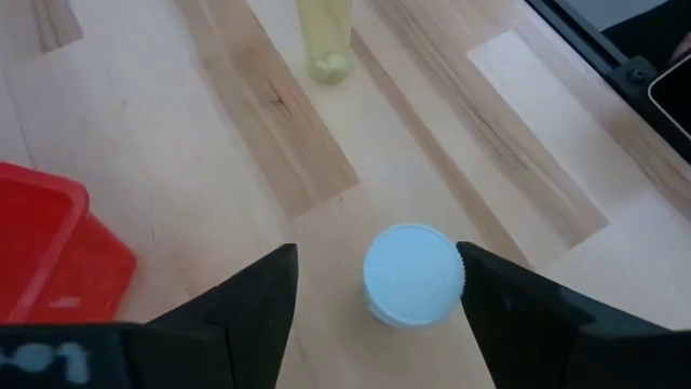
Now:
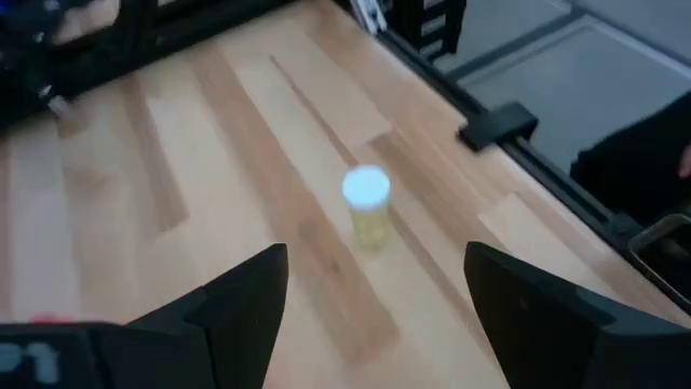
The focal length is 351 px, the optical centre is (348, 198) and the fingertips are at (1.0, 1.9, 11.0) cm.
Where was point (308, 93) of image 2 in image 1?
out of view
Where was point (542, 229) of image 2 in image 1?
[543, 73]
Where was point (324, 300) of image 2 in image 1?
[261, 139]
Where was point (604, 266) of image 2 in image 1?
[609, 117]
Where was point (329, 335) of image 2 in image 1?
[266, 178]
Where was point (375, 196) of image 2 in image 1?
out of view
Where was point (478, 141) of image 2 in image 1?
out of view
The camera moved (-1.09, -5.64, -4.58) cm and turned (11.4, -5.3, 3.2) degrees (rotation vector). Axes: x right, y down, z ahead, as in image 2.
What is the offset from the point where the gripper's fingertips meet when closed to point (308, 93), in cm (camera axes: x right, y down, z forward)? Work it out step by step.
Match in image 1: out of view, so can't triangulate
Depth ≈ 32.3 cm
Right of the camera = (x − centre x) × depth / focal length = (308 − 348) × 32.3 / 351 = -3.7 cm
Down from the camera = (y − centre y) × depth / focal length = (93 − 198) × 32.3 / 351 = -9.7 cm
Offset = (right, down, depth) − fingertips = (-3.7, -9.7, 32.3) − (1.0, 1.9, 11.0) = (-4.7, -11.6, 21.3) cm
Would the fingertips close on that exact spot? no
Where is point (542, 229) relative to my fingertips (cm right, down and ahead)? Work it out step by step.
Match in image 1: (543, 73)
Lens distortion: small
With the camera's turn undone = (543, 73) rotated by (-11.4, 5.3, -3.2) degrees = (570, 131)
Shift in y = 131 − 229 = -98 px
Pixels from centre = 131 − 198 = -67 px
Depth = (focal length × move down − pixels from centre × move ahead) / shift = (351 × (-5.64) − (-67) × (-4.58)) / (-98) = (-1979.64 − 306.86) / (-98) = -2286.5 / (-98) = 23.3 cm
Right of the camera ≈ 13.0 cm
Down from the camera ≈ 2.1 cm
Offset = (right, down, depth) − fingertips = (13.0, 2.1, 23.3) − (1.0, 1.9, 11.0) = (12.0, 0.2, 12.3) cm
Would the fingertips close on that exact spot? no
